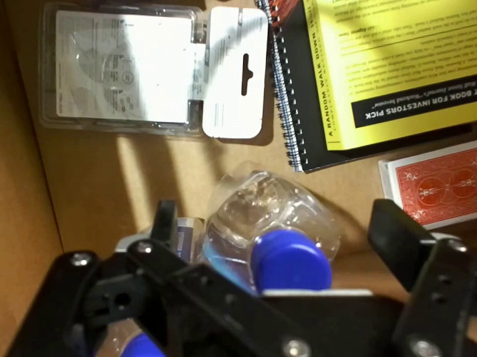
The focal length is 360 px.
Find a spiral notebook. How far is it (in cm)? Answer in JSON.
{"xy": [296, 124], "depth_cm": 30.2}
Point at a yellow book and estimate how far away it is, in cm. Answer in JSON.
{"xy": [414, 54], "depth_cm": 26.8}
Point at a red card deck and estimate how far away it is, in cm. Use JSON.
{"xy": [446, 181], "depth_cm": 30.3}
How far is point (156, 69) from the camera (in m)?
0.28
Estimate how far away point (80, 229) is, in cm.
31.8
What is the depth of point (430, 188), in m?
0.30
